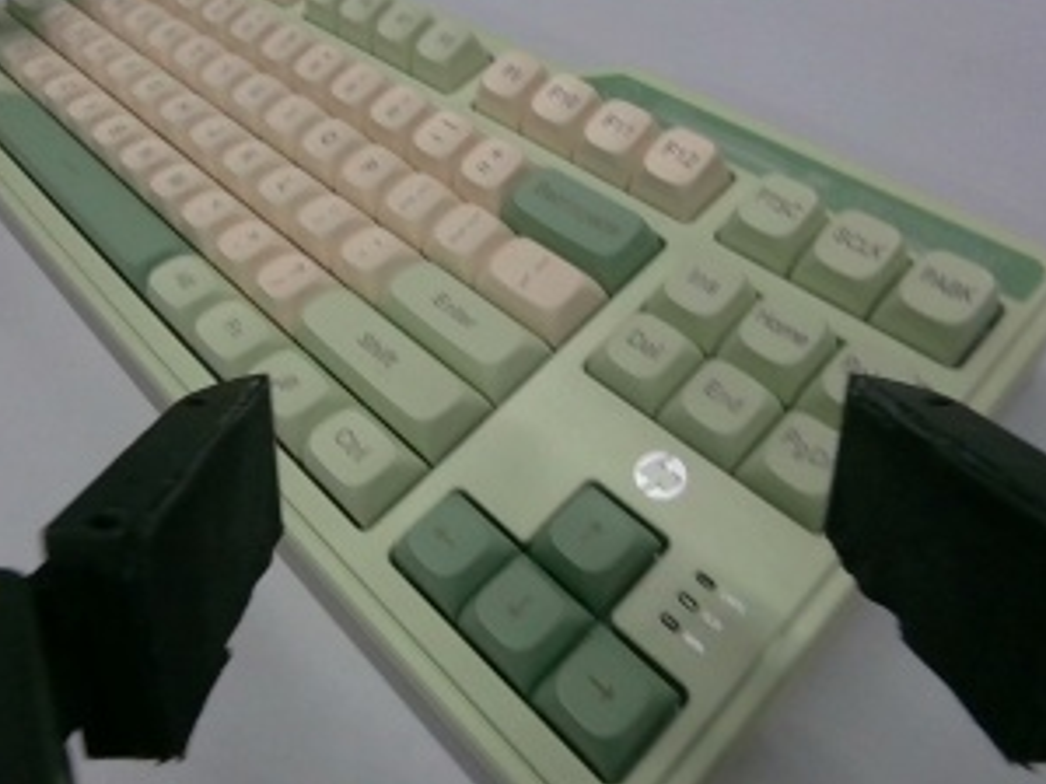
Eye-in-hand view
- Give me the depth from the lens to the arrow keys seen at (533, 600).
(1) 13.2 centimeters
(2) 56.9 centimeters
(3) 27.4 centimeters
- (1) 13.2 centimeters
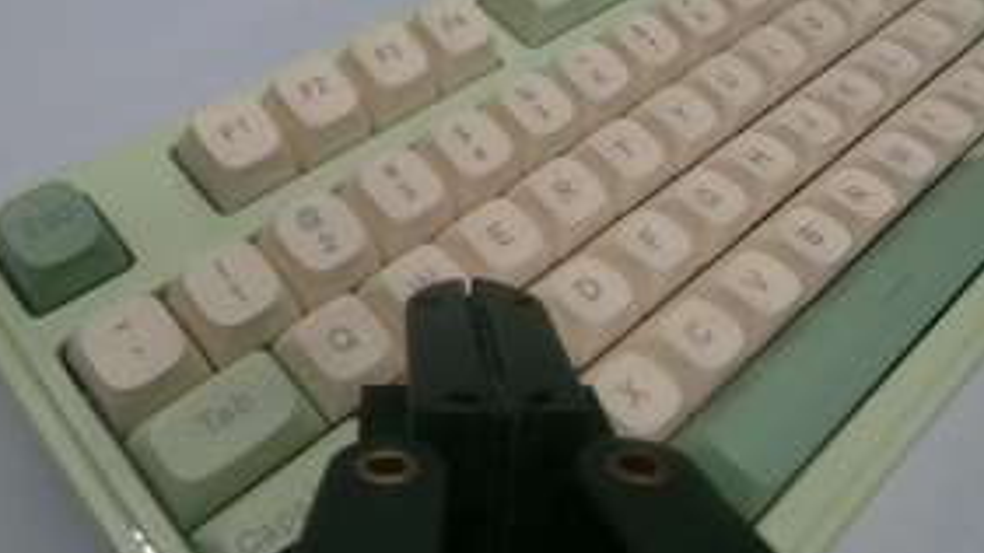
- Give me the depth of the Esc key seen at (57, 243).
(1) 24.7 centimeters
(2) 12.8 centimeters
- (2) 12.8 centimeters
